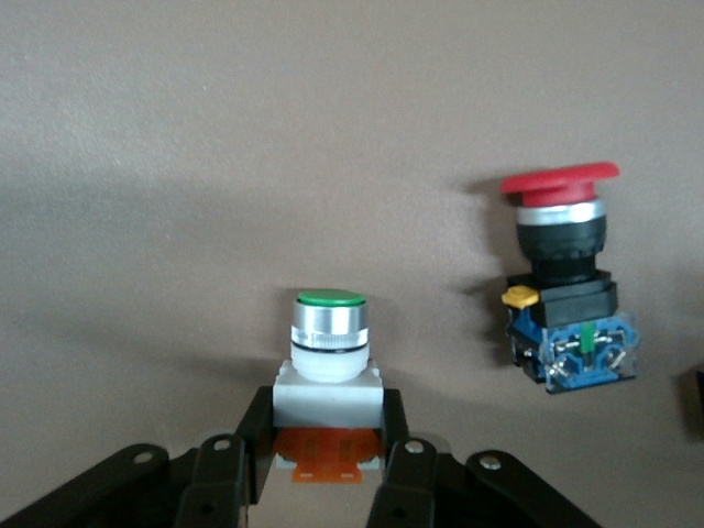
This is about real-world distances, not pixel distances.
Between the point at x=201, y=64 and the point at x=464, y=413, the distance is 16.8 cm.
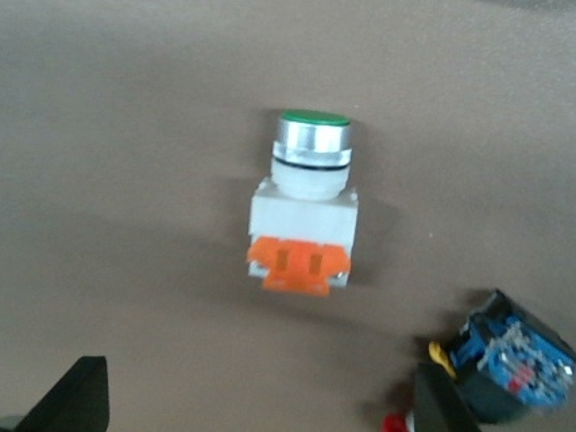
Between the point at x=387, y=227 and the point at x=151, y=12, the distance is 12.2 cm.
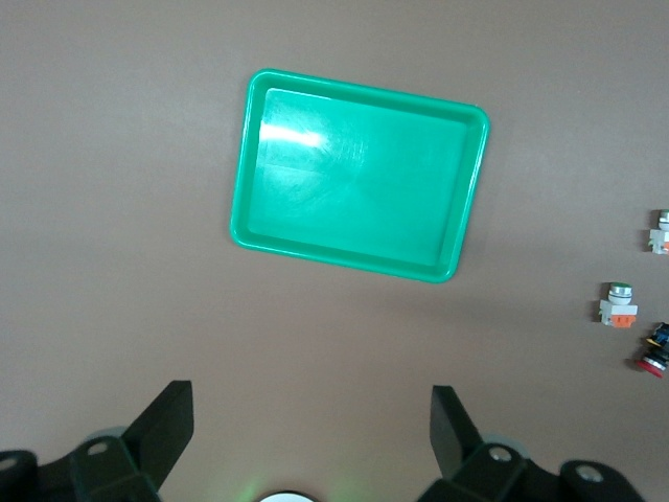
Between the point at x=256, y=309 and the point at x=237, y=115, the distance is 29.3 cm.
